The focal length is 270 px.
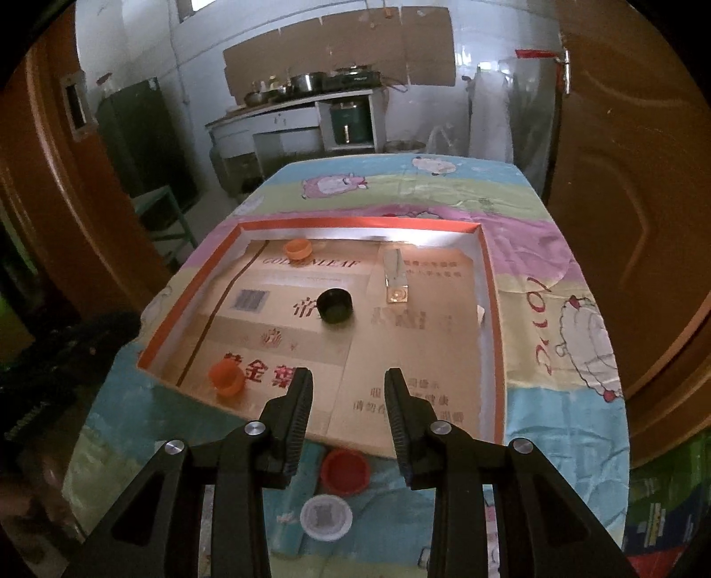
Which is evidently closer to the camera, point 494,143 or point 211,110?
point 494,143

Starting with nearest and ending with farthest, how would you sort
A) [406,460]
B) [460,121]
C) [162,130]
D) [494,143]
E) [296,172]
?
[406,460]
[296,172]
[494,143]
[460,121]
[162,130]

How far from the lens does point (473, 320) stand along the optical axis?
8.45 inches

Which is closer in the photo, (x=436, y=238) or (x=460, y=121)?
(x=436, y=238)

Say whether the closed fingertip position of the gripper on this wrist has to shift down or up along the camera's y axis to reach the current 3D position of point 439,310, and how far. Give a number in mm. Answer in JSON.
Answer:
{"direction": "up", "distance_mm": 32}

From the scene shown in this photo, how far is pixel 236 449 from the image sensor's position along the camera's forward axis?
66mm

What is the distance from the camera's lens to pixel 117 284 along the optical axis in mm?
258

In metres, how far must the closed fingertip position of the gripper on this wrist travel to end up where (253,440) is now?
0.066

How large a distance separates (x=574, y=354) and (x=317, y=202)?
0.395m

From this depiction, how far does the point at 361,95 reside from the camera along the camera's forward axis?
50.61 inches

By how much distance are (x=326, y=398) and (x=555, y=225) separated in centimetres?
37.7

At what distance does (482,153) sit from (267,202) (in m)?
1.191

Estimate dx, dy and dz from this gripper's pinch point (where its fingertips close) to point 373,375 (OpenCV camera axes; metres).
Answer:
(0.016, 0.016, 0.069)

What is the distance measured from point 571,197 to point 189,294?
1035 mm

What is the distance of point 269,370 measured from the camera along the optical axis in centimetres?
21.4

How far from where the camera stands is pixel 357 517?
132mm

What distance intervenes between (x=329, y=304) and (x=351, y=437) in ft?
0.365

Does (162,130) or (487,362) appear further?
(162,130)

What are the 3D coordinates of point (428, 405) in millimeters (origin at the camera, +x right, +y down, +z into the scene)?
(28, 37, 92)

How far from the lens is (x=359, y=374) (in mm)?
201

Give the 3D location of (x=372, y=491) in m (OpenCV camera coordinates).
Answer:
(0.014, 0.117, 0.143)

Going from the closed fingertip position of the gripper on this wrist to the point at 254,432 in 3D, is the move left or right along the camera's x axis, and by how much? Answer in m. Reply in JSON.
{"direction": "left", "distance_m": 0.030}

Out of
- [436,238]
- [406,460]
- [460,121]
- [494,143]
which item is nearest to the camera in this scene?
[406,460]

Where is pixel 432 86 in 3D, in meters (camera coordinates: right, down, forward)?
(0.567, -1.504, 1.383)

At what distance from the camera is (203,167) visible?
89.01 inches

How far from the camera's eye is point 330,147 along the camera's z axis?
1.551 meters

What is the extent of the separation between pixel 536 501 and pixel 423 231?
0.271m
